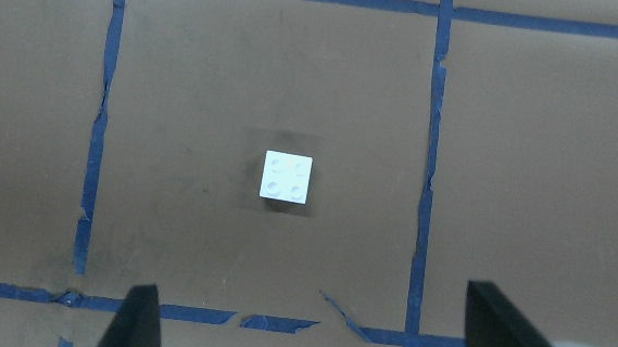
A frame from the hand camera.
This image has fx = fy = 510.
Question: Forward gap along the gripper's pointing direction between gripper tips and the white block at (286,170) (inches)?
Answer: 7.1 in ahead.

